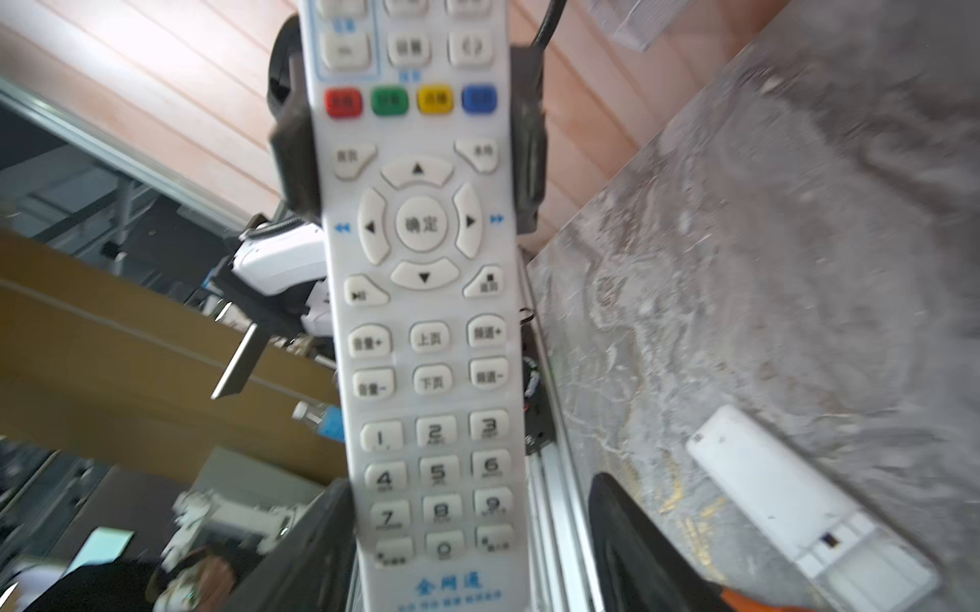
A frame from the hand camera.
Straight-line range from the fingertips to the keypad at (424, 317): 5.0 centimetres.
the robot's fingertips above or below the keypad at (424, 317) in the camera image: Below.
